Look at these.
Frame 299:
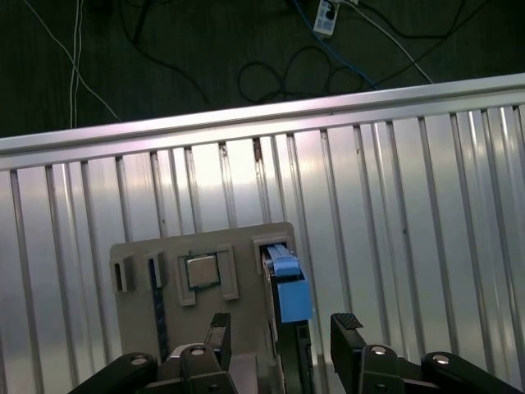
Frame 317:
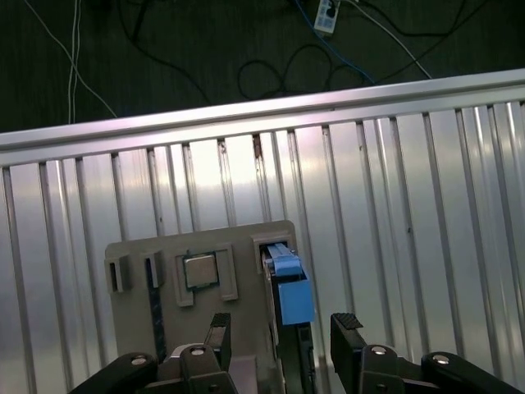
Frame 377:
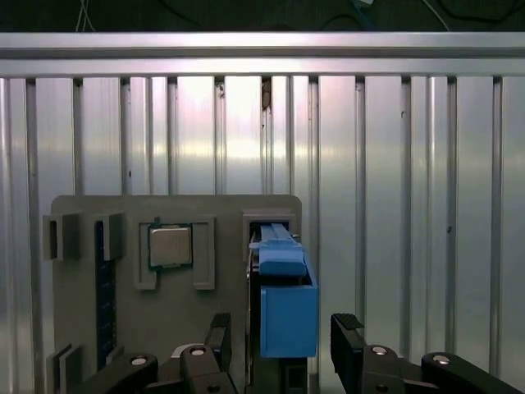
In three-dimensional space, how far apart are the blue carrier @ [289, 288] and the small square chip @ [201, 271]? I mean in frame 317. About 16.3cm
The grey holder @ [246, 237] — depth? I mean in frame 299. About 36.8cm
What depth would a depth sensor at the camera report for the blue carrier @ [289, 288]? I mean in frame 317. About 20.5cm
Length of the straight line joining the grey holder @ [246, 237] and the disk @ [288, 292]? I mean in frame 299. About 15.7cm
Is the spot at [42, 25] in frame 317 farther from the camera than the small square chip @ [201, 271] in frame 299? Yep
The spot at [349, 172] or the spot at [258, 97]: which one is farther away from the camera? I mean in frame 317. The spot at [258, 97]
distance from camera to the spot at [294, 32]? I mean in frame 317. About 122.8cm
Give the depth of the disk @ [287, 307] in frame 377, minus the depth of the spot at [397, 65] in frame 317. -112.9cm
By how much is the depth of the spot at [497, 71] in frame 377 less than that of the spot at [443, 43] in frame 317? 98.2cm
